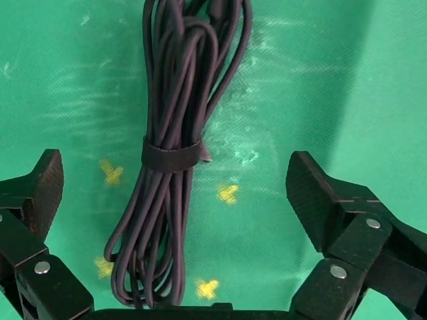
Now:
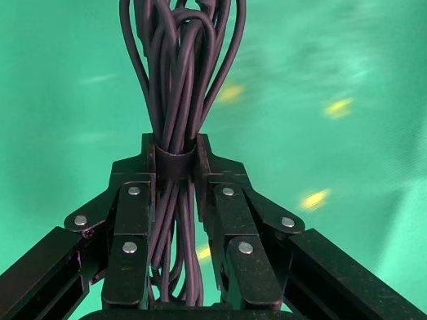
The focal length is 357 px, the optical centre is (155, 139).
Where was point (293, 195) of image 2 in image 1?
hidden
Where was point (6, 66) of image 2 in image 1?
out of view
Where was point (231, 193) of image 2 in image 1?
on the gripper
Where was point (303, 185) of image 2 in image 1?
hidden
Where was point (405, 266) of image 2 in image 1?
out of view
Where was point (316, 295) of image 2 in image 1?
on the gripper
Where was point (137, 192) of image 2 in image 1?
on the gripper
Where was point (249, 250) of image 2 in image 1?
on the gripper
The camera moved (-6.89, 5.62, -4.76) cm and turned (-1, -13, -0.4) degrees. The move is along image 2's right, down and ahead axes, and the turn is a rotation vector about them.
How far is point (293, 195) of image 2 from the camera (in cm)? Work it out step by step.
Same point in image 1: hidden, so can't triangulate
Depth by eye ≈ 28.5 cm
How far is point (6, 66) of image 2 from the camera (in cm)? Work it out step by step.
Same point in image 1: out of view, so can't triangulate
Depth by eye ≈ 30.6 cm
